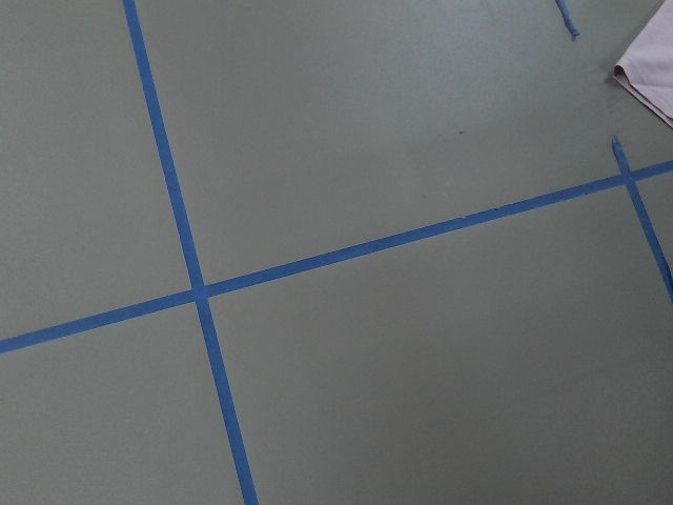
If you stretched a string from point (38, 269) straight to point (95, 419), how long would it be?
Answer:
About 5 inches.
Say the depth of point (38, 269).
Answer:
Its depth is about 15 inches.
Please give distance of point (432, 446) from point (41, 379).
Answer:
My estimate is 12 inches.
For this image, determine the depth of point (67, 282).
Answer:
It's about 15 inches away.
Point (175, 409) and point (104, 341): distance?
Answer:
They're about 3 inches apart.
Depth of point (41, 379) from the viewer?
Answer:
15 inches, roughly.
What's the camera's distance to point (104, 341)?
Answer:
Looks like 15 inches.
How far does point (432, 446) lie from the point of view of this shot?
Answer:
Close to 16 inches.
